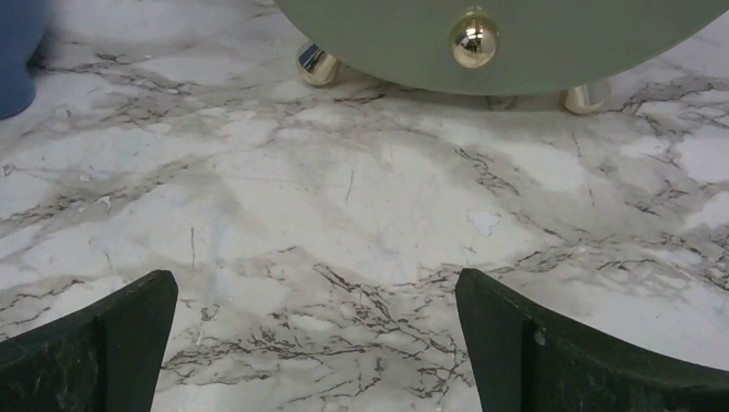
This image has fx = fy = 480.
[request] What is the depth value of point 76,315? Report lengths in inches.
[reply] approx. 4.0 in
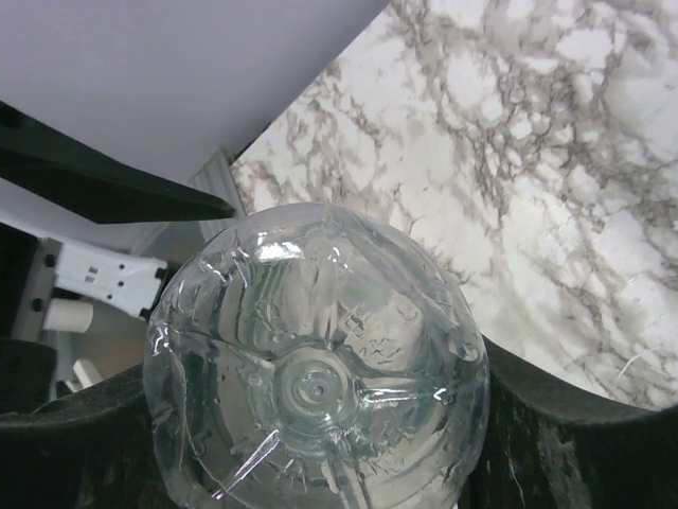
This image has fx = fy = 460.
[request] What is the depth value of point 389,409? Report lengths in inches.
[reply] approx. 3.0 in
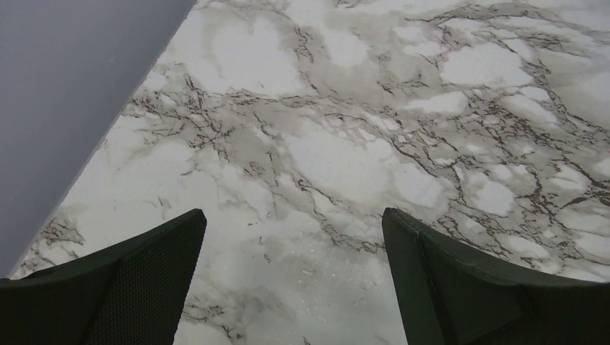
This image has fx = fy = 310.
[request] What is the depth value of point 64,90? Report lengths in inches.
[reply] approx. 10.2 in
